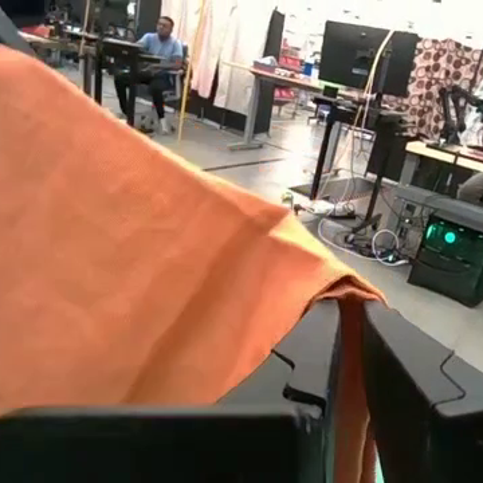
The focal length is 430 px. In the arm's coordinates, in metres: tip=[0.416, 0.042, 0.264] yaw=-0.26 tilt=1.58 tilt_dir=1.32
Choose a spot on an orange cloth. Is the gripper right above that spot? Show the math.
Orange cloth: at (94, 279)
Where the gripper would land: (348, 317)
Error right in the image ≈ -0.084 m
Error up in the image ≈ 0.045 m
Image right, in the arm's axes = (cos(yaw), sin(yaw)) = (cos(-0.26), sin(-0.26)) = (0.966, -0.257)
Image up, in the arm's axes = (-sin(yaw), cos(yaw)) = (0.257, 0.966)
Move = error right × image right + error up × image up = -0.084 × (0.966, -0.257) + 0.045 × (0.257, 0.966) = (-0.070, 0.065) m
New position = tip + move = (0.416, 0.042) + (-0.070, 0.065) = (0.346, 0.107) m
Length of the move = √((-0.070)² + 0.065²) = 0.096 m
Lined up (within 0.02 m)? 0.096 ≥ 0.02, so no
